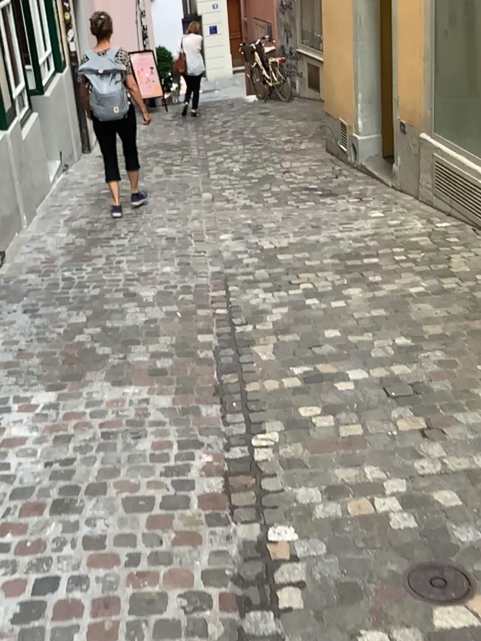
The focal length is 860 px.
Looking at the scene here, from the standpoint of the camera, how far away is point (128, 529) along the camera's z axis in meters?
2.66

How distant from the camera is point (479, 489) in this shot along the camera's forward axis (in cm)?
278

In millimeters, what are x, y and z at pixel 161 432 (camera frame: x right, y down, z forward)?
(-304, 427, 3298)

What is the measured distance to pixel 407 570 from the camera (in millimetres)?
2430

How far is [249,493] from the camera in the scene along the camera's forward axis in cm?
286

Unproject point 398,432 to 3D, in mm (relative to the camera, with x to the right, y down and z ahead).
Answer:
(573, 406, 3197)

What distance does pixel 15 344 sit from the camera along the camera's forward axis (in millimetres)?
4226

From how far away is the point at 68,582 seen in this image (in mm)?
2414

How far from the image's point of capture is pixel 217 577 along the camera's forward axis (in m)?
2.43

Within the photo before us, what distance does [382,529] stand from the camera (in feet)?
8.61

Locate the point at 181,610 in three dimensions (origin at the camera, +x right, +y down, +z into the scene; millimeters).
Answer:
(-158, 761, 2303)

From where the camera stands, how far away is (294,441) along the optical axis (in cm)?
320
